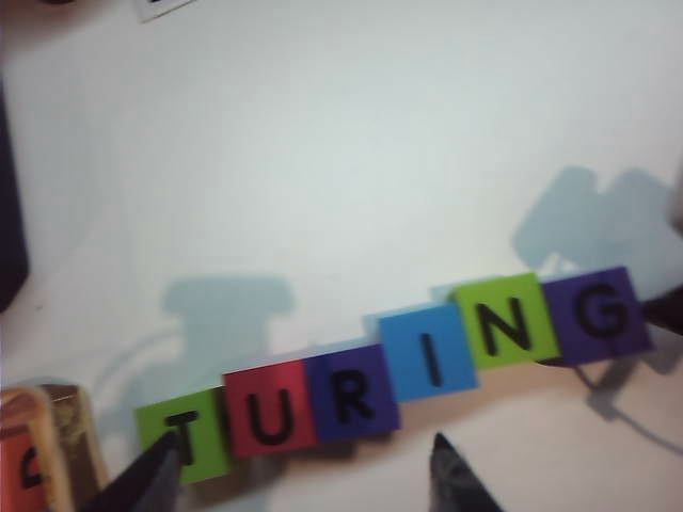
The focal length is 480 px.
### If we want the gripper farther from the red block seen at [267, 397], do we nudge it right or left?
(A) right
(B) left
A

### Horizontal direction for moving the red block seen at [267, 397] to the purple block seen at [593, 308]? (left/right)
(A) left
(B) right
B

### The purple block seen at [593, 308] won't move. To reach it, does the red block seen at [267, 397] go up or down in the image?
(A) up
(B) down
A

